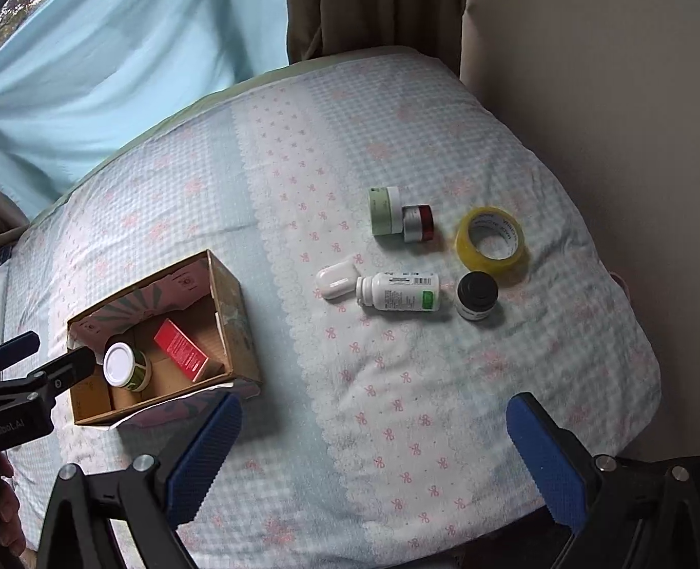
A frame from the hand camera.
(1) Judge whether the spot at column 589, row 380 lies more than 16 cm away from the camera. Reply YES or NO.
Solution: YES.
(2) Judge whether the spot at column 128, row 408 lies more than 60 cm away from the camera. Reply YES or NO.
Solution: NO.
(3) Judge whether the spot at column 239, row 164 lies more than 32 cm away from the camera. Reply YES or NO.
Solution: YES.
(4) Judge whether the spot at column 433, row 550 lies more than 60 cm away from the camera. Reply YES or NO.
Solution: NO.
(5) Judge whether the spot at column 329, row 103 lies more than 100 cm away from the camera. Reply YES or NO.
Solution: NO.
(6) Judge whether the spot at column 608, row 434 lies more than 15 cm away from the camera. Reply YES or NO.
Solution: YES.
